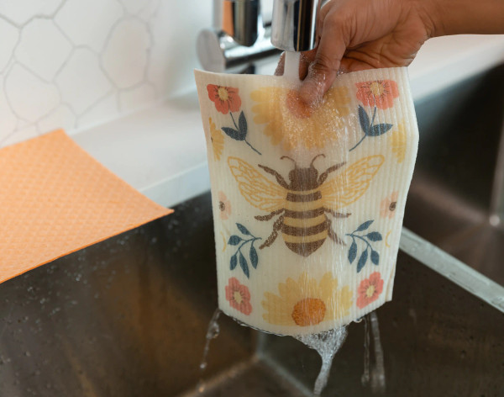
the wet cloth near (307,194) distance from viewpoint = 68.2 centimetres
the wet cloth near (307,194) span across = 14.6 centimetres
